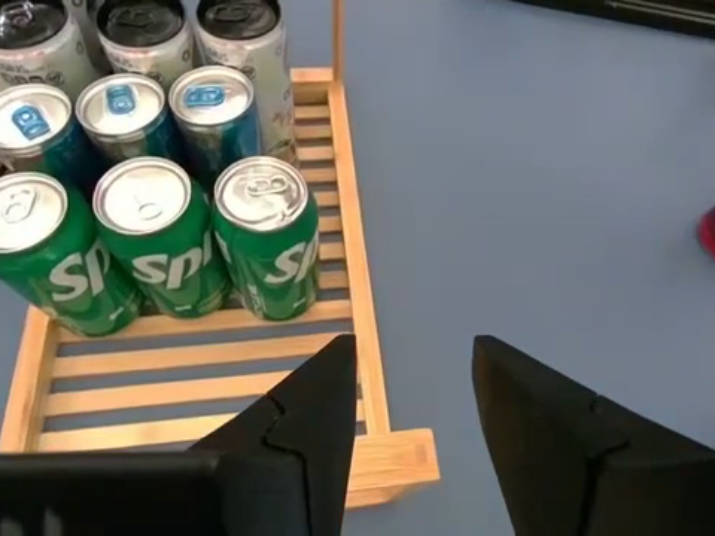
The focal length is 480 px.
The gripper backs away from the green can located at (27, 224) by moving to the right.
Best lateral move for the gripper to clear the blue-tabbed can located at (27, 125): right.
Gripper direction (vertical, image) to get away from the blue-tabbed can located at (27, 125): down.
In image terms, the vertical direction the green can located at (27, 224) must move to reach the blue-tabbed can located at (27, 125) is up.
